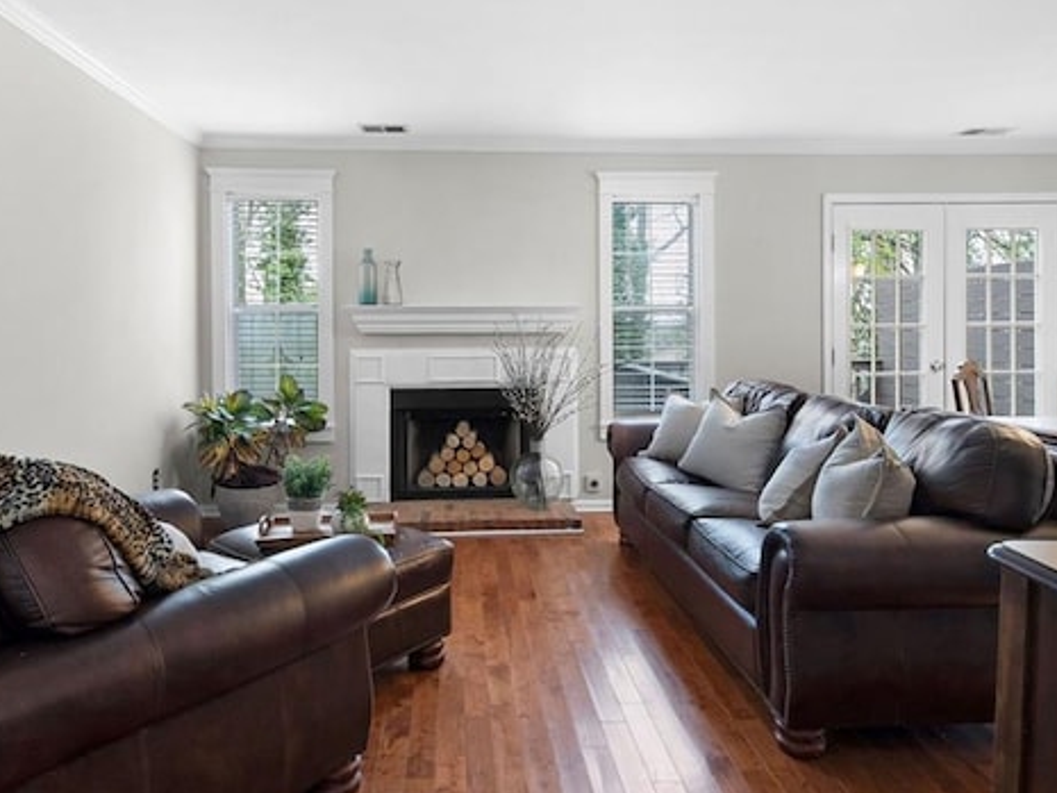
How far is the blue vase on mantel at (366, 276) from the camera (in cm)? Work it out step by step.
Endpoints: (368, 247), (368, 305)
Physical size ≈ 38.8 cm
Apparent size = 305 - 247 = 58 px
Focal length ≈ 930 px
Depth = focal length · physical size / apparent size = 930 · 38.8 / 58 = 622.1 cm
